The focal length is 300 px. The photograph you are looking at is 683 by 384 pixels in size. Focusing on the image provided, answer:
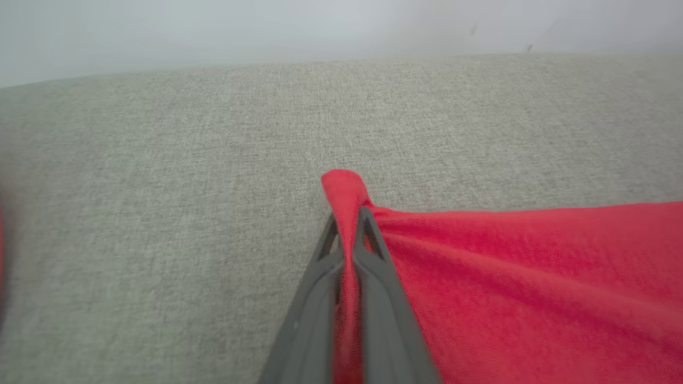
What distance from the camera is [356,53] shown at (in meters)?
0.34

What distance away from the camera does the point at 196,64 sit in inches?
13.04

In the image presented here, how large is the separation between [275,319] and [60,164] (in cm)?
12.2

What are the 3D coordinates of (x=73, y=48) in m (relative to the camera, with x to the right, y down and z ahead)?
(-0.279, -0.149, 0.294)

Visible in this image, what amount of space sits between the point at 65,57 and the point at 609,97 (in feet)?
1.56

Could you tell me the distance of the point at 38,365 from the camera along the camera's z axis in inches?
3.28

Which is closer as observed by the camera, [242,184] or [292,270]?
[292,270]

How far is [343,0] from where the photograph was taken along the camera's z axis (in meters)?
0.29

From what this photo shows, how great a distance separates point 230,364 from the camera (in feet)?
0.28

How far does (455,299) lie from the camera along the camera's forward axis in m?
0.10

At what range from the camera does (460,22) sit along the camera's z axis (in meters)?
0.33

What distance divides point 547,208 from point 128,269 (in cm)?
15.2

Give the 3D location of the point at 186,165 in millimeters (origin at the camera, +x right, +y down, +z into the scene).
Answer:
(-66, -11, 126)

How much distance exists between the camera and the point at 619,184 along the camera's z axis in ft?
0.39

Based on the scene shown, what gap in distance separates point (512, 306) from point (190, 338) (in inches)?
3.93

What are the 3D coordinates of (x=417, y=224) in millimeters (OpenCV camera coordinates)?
(27, 12, 108)

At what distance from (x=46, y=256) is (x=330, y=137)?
116mm

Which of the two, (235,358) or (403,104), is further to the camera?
(403,104)

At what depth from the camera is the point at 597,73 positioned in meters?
0.18

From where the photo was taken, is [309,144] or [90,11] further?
[90,11]

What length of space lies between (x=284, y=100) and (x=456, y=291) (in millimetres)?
120

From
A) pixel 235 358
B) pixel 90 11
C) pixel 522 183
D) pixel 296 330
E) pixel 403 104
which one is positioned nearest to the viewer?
pixel 296 330

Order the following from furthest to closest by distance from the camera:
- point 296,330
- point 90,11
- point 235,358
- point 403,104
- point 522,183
1. point 90,11
2. point 403,104
3. point 522,183
4. point 235,358
5. point 296,330
